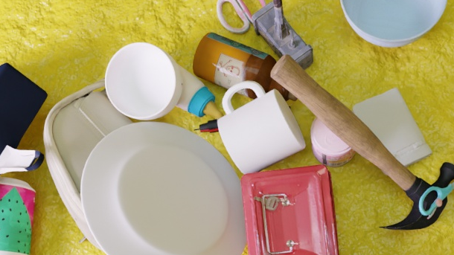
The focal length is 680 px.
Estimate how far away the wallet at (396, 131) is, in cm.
98.5
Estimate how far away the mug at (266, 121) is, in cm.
94.6
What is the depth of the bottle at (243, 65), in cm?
98.8
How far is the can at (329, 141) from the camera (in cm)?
96.1
